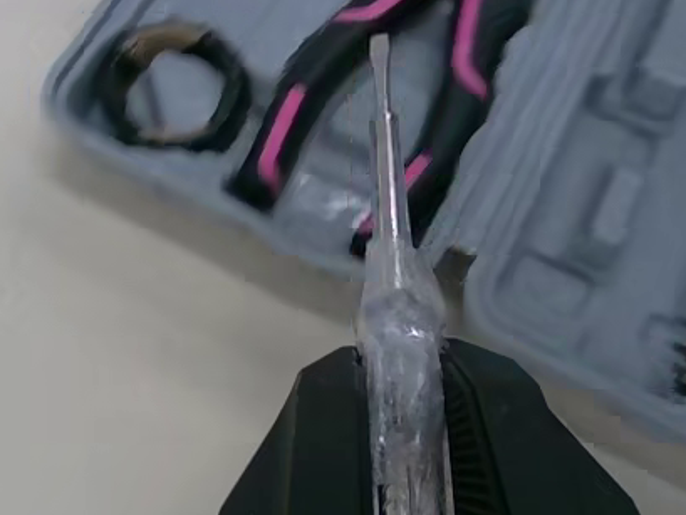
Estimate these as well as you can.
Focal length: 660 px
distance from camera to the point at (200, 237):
196 millimetres
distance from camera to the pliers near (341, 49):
200 millimetres
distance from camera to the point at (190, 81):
205 millimetres
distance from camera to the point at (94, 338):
185 millimetres
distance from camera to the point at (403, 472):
75 millimetres
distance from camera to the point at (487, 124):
193 millimetres
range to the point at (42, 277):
192 millimetres
